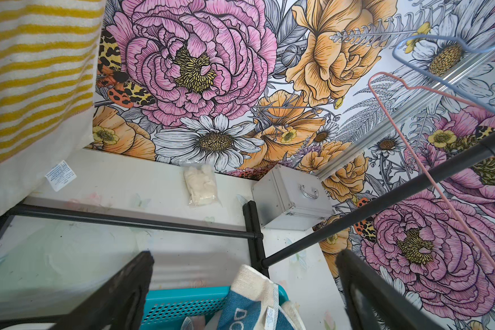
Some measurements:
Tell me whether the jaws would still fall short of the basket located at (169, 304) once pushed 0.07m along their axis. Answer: Yes.
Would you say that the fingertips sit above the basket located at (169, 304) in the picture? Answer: Yes.
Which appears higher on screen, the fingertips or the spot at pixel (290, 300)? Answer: The fingertips.
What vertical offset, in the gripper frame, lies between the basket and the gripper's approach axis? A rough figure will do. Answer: Down 0.27m.
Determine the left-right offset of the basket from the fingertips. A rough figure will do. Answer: Left 0.13m.
